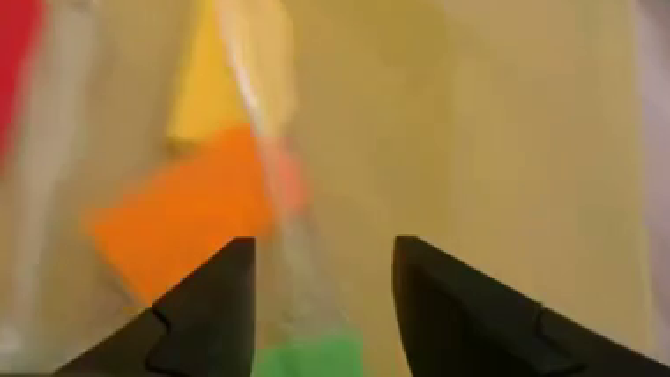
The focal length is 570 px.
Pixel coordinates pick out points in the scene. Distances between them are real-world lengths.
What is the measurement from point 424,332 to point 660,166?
206 millimetres

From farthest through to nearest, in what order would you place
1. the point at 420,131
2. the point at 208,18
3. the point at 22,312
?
the point at 420,131 → the point at 208,18 → the point at 22,312

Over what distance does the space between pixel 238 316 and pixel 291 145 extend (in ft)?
0.350

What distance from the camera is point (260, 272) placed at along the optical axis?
6.44 inches

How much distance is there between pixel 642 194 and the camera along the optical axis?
247mm

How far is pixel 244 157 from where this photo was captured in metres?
0.170

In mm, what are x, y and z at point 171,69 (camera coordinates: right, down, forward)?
(-51, -37, 174)

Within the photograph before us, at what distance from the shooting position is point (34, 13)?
0.505 feet

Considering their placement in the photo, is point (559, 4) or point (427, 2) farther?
point (559, 4)

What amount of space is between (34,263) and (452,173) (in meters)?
0.140

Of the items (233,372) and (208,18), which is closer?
(233,372)

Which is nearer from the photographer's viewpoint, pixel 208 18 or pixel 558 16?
pixel 208 18

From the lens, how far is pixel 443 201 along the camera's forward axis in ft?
0.676

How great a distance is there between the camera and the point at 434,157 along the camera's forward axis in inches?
8.23

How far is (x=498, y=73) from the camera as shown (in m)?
0.235

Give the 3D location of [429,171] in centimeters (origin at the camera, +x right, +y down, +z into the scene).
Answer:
(3.2, -0.6, 20.6)

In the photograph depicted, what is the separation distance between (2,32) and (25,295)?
2.86 inches

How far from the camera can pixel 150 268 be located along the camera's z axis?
5.86 inches

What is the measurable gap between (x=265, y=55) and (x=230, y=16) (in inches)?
0.68

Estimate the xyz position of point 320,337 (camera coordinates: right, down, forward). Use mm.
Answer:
(-5, 43, 167)

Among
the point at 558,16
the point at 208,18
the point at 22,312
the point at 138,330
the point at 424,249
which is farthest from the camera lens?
the point at 558,16

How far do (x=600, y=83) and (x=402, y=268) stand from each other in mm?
196

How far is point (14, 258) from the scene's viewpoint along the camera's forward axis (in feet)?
0.462
